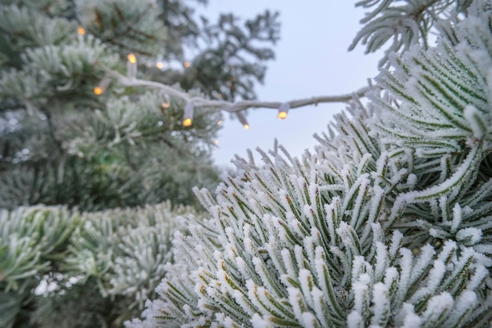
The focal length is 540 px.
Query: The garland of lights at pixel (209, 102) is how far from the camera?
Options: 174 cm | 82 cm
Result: 82 cm
